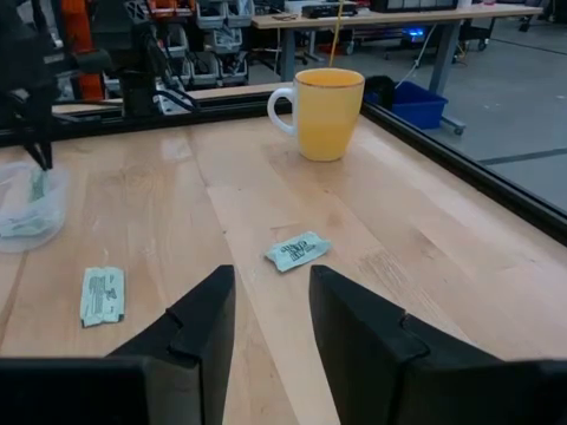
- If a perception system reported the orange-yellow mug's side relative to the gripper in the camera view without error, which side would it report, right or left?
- right
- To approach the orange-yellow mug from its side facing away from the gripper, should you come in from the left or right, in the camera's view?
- right
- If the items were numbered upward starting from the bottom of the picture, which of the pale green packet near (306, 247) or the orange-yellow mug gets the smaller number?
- the pale green packet
